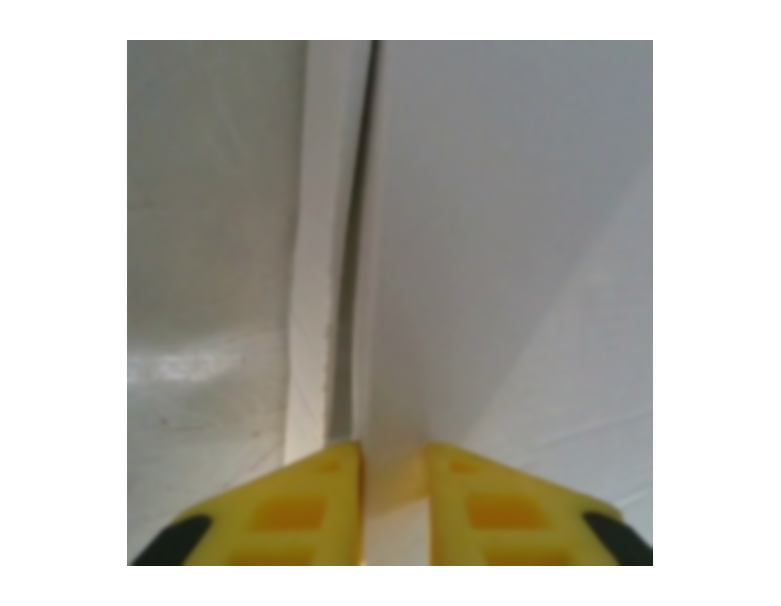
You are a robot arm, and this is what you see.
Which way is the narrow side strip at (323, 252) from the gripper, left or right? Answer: left
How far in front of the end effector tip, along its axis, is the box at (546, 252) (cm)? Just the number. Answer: 5.8
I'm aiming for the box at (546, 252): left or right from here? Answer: right
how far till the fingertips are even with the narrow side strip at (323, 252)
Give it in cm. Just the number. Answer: 2.5
